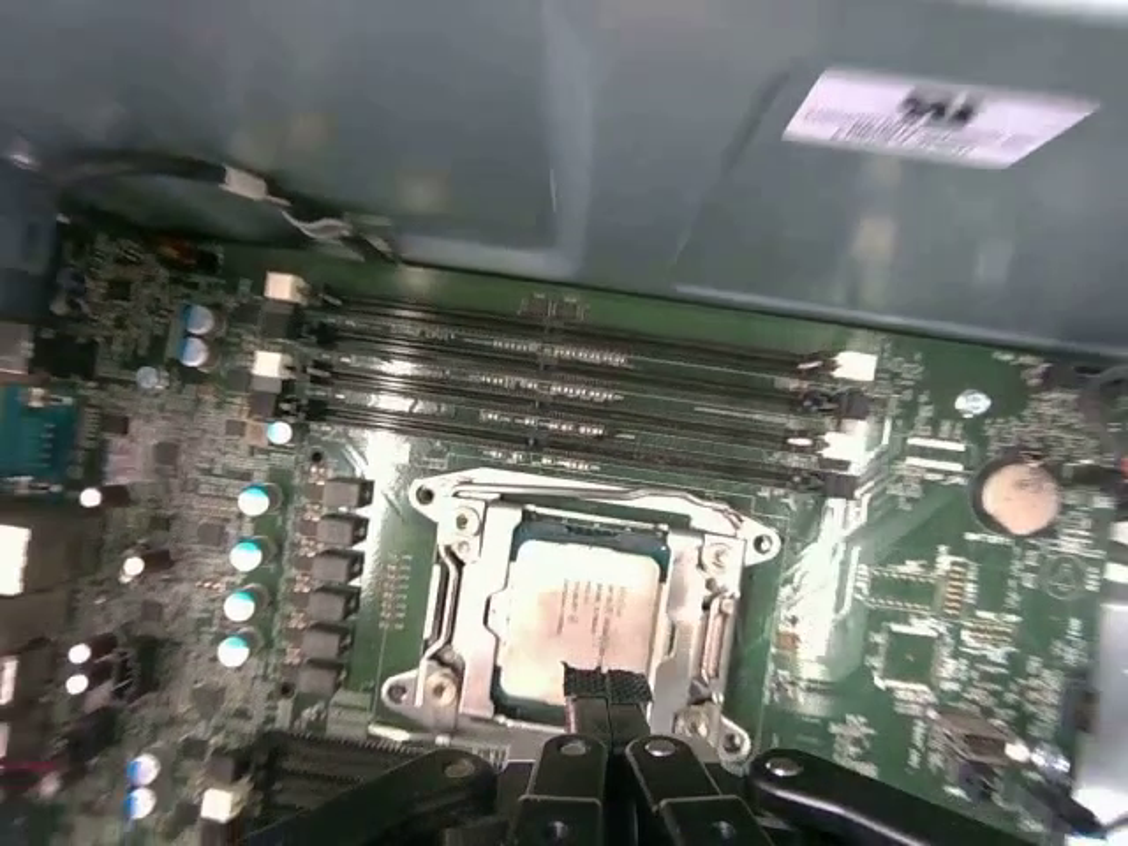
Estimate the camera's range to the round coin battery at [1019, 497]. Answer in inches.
7.5 in
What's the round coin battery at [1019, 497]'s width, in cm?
2.2 cm
